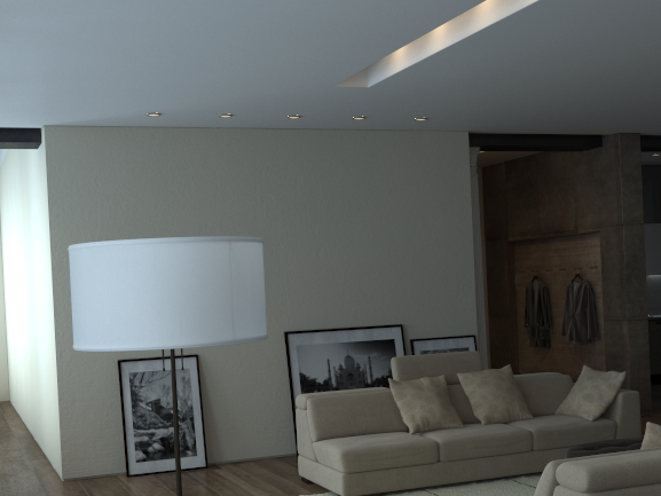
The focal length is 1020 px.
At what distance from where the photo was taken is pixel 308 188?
943 centimetres

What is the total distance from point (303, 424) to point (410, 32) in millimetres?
3261

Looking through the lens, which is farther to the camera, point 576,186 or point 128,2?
point 576,186

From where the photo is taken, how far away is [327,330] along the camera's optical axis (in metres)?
9.39

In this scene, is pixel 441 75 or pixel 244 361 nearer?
pixel 441 75

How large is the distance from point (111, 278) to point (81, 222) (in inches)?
216

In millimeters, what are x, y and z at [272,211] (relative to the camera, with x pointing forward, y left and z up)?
(9291, 531, 331)

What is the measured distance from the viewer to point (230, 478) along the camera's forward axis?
27.1 ft

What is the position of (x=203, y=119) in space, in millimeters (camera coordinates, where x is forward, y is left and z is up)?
(8703, 1078, 1085)

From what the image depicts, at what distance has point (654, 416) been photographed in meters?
10.6

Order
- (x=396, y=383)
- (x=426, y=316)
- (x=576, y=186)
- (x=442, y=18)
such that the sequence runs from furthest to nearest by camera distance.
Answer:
(x=576, y=186) → (x=426, y=316) → (x=396, y=383) → (x=442, y=18)

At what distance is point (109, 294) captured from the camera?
3401 mm

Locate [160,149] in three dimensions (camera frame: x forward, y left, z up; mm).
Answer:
(8963, 1481, 858)

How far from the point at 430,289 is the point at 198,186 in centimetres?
245

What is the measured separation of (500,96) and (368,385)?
2.94 meters

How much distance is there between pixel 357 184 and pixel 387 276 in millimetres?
913

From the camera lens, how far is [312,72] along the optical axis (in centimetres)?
700

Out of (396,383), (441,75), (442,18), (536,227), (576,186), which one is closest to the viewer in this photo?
(442,18)

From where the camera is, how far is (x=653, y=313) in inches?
556

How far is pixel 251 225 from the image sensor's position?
9220mm

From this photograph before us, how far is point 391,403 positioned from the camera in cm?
786

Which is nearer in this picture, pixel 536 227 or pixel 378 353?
pixel 378 353

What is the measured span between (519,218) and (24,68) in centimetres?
746
